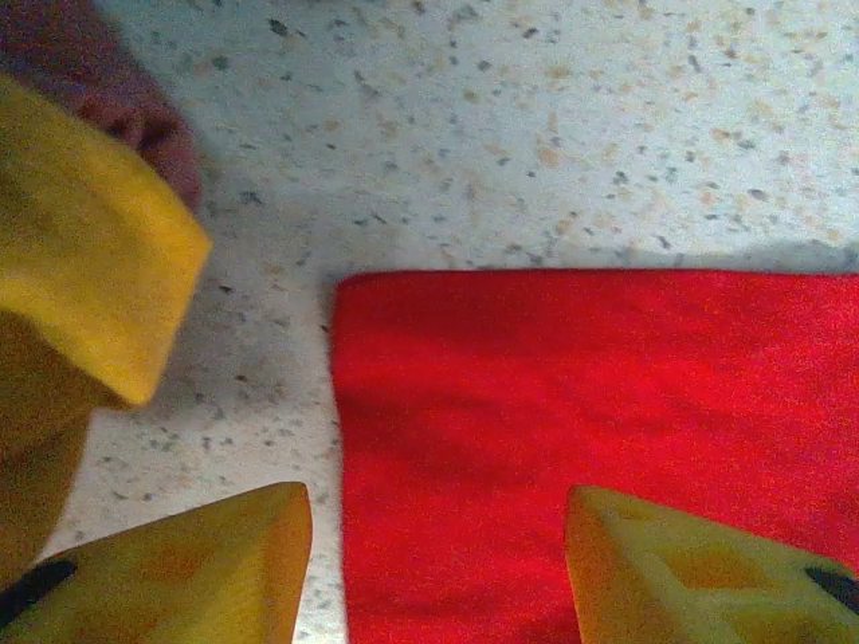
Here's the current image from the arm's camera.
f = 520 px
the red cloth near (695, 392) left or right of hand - right
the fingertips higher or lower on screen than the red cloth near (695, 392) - lower
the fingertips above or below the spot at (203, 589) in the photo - above
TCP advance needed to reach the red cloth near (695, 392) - 0.040 m
